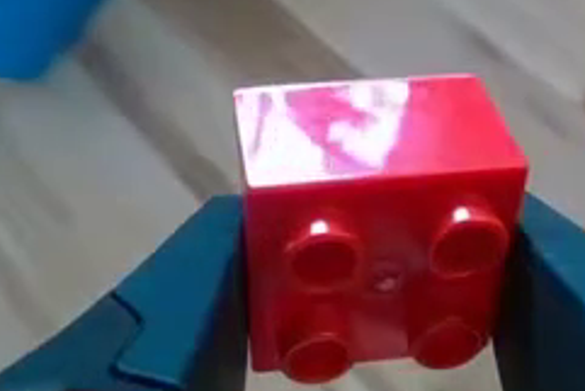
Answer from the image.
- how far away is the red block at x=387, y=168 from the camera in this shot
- It's 0.086 m away.
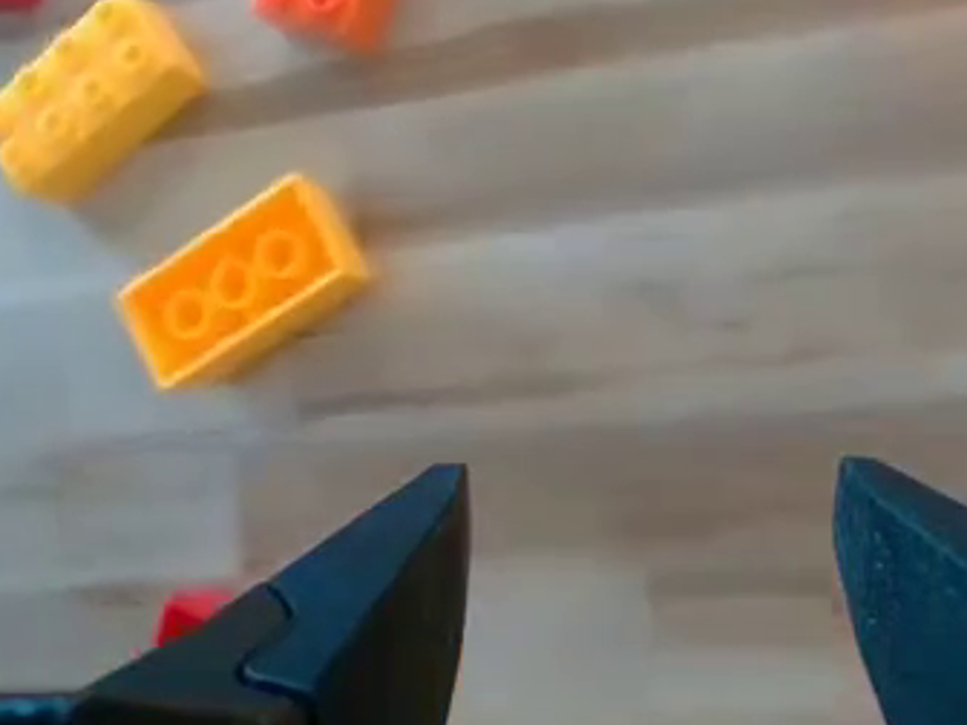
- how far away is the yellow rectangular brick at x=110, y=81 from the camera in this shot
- It's 0.276 m away.
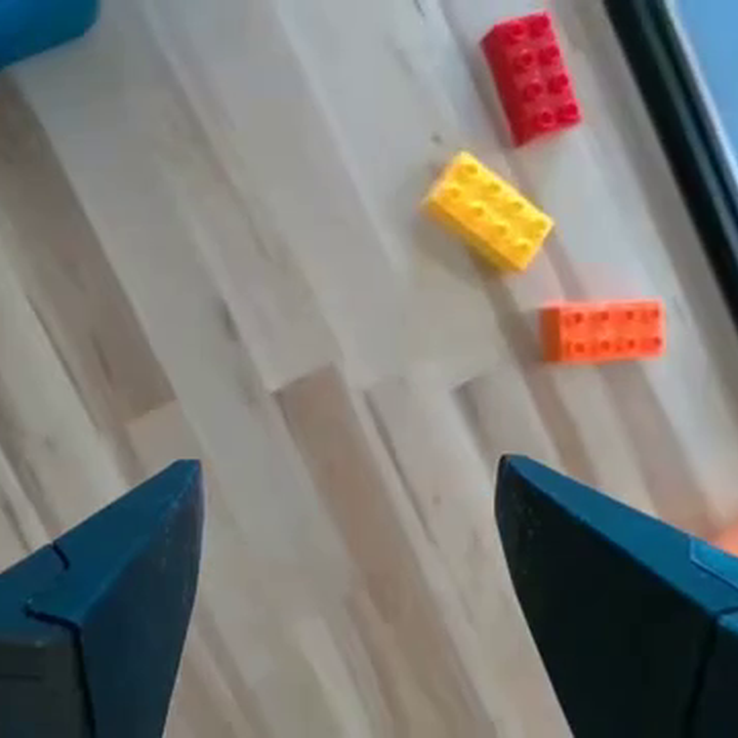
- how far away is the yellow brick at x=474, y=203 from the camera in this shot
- It's 0.349 m away.
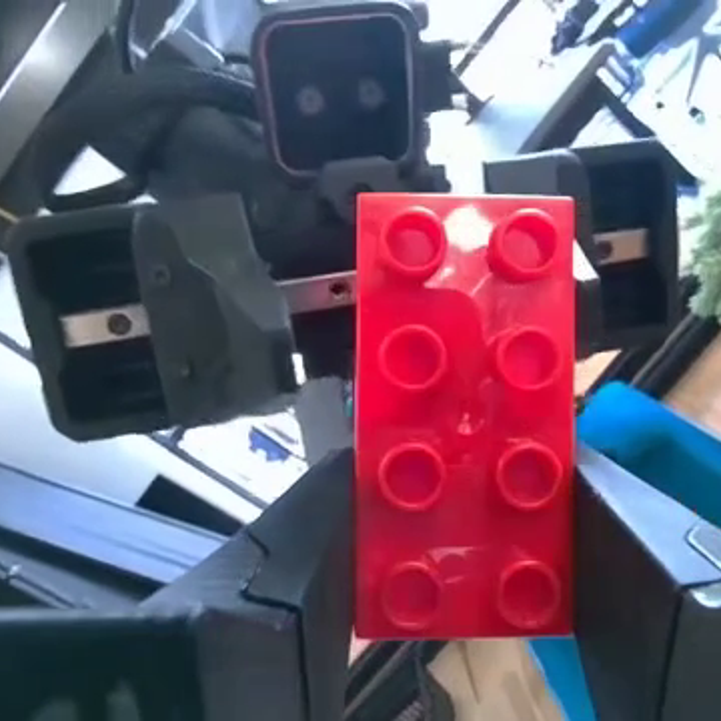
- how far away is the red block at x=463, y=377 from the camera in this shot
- It's 0.094 m away.
